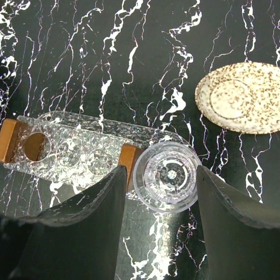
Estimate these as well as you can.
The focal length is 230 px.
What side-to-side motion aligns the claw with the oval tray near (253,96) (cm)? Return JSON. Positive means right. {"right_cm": 14.2}
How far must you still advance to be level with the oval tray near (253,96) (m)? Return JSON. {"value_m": 0.204}
